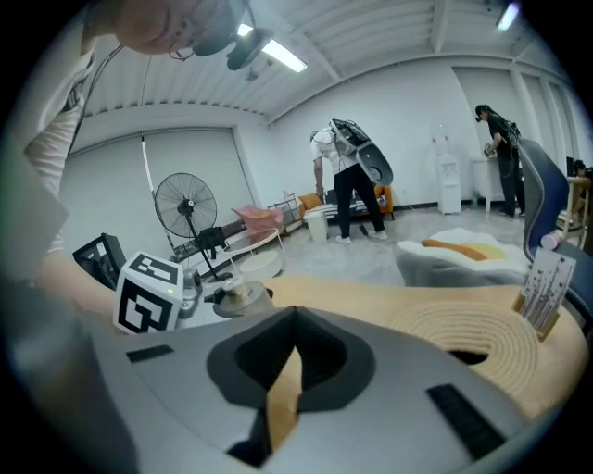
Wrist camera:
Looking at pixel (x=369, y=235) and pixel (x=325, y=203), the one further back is pixel (x=325, y=203).
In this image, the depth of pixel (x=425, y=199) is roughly 6.7 ft.
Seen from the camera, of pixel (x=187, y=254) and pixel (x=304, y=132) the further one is pixel (x=304, y=132).
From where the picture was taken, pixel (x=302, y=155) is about 9.8 ft away.
